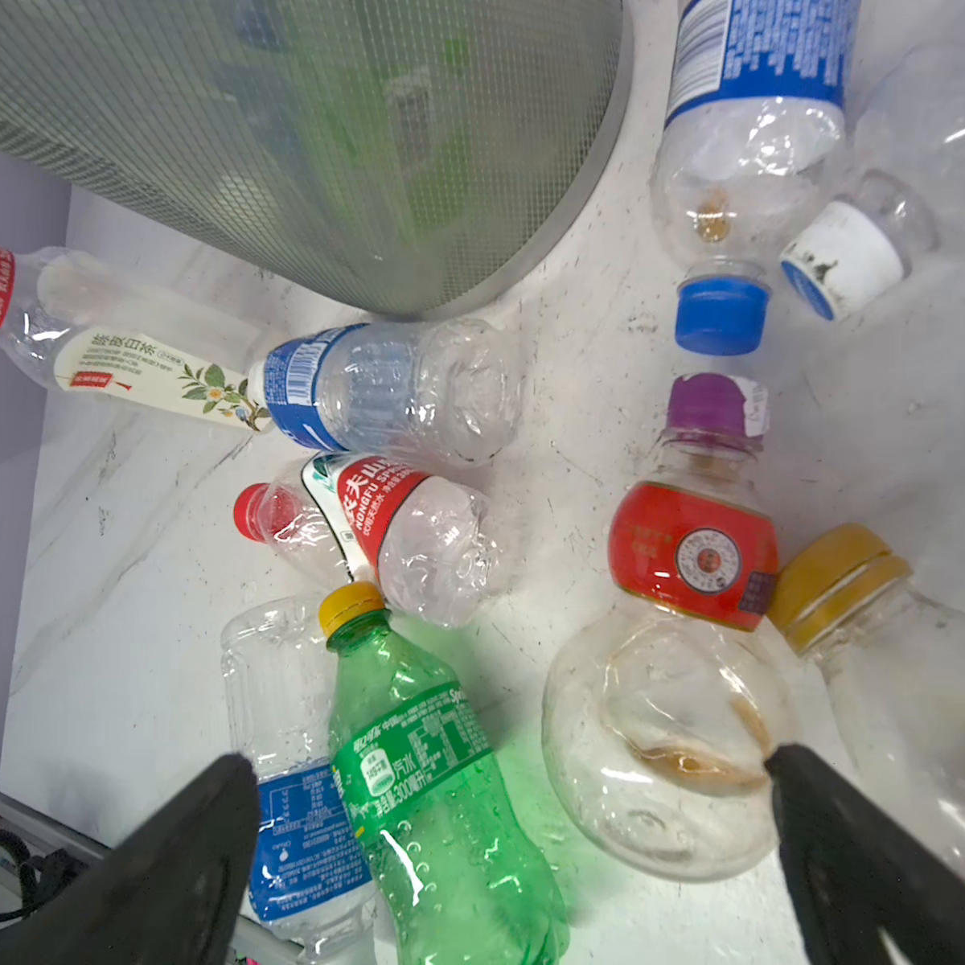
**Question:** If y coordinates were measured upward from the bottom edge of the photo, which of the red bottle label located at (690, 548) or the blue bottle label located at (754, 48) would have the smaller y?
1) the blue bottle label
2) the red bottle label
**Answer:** 2) the red bottle label

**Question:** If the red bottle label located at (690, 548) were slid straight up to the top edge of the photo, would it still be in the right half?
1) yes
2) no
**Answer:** 1) yes

